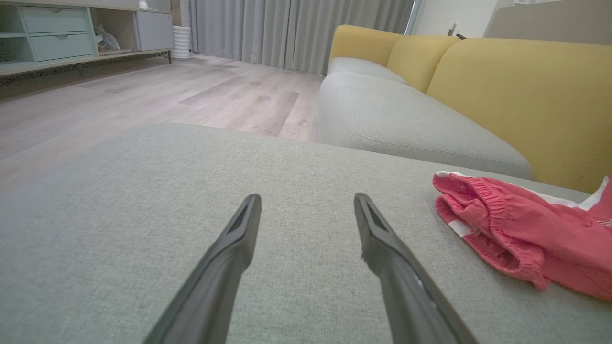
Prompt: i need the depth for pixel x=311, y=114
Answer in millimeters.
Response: 1749 millimeters.

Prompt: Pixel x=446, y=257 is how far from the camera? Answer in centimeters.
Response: 21.0 centimeters.

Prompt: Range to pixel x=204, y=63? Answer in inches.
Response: 111.4 inches.

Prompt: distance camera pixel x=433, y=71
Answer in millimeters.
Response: 1487 millimeters.

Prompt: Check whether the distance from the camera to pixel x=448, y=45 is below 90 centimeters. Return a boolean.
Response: False

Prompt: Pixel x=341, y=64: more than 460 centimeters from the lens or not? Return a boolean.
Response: False

